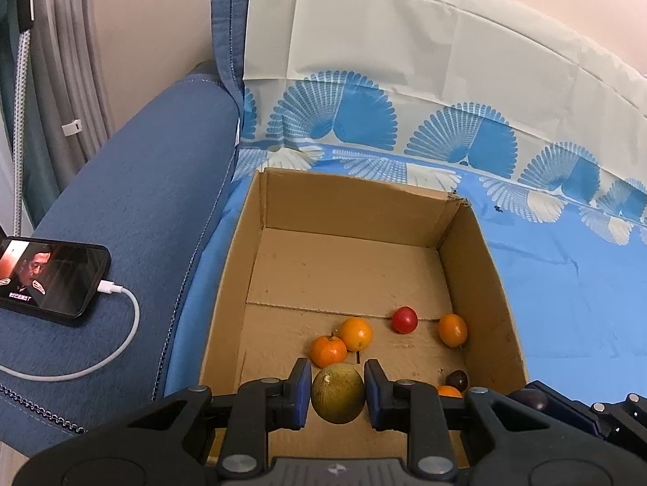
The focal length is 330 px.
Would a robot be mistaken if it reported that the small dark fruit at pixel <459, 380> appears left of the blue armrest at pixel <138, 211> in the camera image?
yes
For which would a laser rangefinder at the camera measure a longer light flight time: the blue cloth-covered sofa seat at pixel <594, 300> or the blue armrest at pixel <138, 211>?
the blue cloth-covered sofa seat
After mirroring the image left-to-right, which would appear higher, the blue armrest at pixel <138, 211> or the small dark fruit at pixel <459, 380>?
the blue armrest
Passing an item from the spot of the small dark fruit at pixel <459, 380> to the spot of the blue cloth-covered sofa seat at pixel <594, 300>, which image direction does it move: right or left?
right
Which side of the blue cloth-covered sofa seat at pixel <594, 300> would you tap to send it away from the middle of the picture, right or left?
left
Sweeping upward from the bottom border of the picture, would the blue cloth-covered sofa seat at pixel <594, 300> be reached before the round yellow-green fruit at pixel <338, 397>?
no
